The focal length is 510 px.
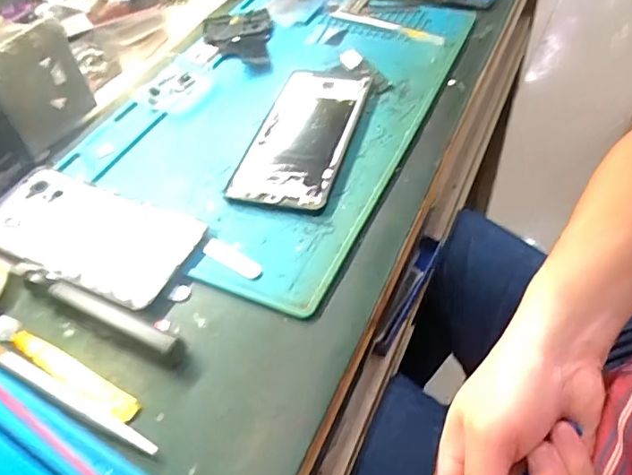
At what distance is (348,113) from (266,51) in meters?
0.144

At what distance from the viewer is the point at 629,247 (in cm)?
30.2

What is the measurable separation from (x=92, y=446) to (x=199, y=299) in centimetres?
9.6

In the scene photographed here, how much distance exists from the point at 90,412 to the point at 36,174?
0.211 metres

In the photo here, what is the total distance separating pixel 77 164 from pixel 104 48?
170 millimetres

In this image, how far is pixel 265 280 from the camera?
31.9 centimetres

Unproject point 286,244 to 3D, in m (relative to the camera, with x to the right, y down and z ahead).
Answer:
(-0.019, 0.005, 0.336)

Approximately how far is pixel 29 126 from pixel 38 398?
0.219m

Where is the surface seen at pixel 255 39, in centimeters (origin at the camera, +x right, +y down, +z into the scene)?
(-6.0, -19.6, 51.2)

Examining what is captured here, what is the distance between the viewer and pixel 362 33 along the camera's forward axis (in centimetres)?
50.0

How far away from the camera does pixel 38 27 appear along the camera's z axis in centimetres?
39.7

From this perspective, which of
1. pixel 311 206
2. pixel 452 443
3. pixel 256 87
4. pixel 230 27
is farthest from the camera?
pixel 230 27

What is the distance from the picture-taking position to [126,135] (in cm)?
43.0

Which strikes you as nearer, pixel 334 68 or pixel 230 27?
pixel 334 68

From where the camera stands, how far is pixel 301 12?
569 mm

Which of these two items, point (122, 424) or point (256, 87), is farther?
point (256, 87)

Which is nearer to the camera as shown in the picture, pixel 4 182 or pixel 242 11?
pixel 4 182

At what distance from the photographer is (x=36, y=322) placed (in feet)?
1.049

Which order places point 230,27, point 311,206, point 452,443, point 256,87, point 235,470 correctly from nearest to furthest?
point 235,470
point 452,443
point 311,206
point 256,87
point 230,27

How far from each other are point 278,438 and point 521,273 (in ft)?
1.571

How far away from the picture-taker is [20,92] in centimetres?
39.0

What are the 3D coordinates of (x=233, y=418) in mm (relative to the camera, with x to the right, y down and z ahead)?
(-43, 94, 265)

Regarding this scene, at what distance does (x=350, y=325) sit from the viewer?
303mm
